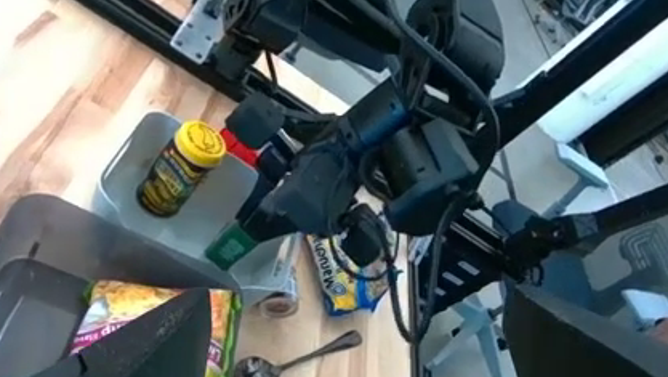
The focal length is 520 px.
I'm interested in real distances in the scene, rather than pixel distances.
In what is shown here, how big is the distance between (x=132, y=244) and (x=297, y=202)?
0.498 feet

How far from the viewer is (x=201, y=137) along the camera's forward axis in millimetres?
492

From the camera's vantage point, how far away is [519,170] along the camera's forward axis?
11.990 feet

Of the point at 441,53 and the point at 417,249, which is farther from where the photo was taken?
the point at 417,249

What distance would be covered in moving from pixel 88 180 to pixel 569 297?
66.47 inches

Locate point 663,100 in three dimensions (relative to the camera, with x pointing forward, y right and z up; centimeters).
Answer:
(408.9, 252.6, 67.1)

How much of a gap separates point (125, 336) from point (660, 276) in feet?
6.647

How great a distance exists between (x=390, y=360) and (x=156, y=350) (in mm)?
598

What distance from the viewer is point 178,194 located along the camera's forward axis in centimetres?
51.7

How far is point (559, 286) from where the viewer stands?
1.776 meters

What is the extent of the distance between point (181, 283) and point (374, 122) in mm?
221

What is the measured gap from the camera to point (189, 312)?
0.293 ft

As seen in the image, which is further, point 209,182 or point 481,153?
point 209,182

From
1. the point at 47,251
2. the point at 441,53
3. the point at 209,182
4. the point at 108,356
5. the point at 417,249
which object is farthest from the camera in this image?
the point at 417,249

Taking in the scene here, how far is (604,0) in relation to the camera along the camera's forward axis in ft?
18.614

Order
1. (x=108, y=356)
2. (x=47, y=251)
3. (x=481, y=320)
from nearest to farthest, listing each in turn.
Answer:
1. (x=108, y=356)
2. (x=47, y=251)
3. (x=481, y=320)

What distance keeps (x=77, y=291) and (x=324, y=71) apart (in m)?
2.022

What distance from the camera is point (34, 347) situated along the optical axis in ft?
1.290

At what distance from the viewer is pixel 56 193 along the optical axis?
486mm

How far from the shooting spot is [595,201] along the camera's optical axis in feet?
6.854

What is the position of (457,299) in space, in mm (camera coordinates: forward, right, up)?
(986, 234, -211)

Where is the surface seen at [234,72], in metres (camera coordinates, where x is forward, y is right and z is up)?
(0.719, -0.137, 0.158)

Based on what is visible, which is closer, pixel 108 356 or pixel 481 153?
pixel 108 356
